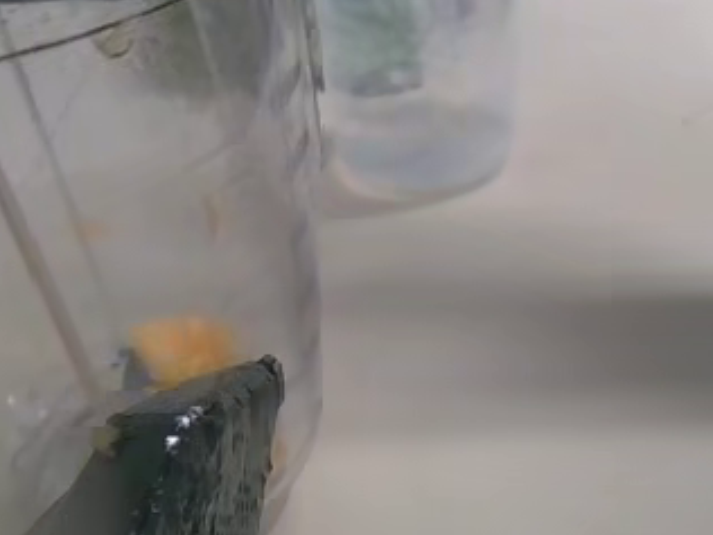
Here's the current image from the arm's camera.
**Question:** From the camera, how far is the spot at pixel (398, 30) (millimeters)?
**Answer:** 359 millimeters, roughly.

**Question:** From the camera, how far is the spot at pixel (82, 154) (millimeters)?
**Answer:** 152 millimeters, roughly.

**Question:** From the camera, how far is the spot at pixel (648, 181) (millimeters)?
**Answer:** 384 millimeters, roughly.

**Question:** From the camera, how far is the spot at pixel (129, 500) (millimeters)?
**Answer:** 67 millimeters, roughly.

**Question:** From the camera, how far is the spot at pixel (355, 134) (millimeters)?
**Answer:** 406 millimeters, roughly.

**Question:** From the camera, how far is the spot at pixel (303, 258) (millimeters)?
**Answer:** 227 millimeters, roughly.

